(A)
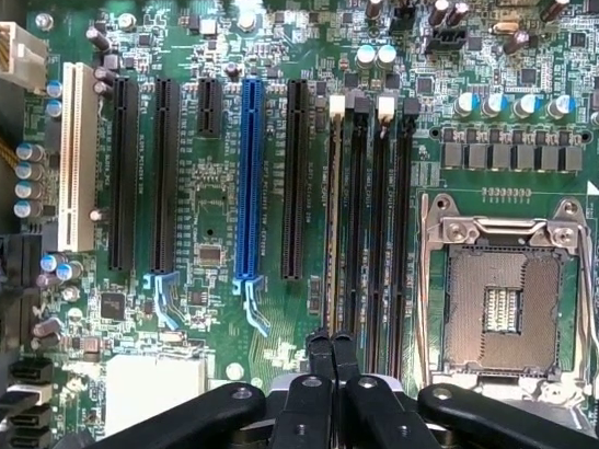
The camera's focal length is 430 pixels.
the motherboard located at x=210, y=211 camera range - 20.5 cm
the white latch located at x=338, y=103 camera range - 18.3 cm
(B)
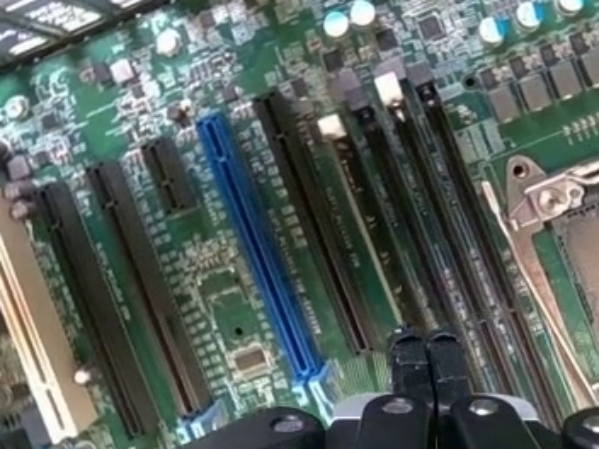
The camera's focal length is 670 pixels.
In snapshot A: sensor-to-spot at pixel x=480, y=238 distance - 19.4 cm
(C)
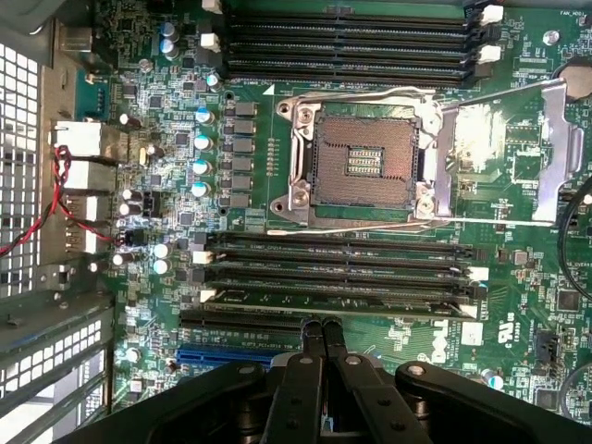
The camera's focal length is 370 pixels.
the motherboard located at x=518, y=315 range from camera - 20.7 cm
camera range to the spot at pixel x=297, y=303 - 18.8 cm
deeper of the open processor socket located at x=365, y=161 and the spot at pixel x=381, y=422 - the open processor socket located at x=365, y=161
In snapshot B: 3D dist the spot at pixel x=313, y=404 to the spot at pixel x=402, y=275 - 5.2 cm
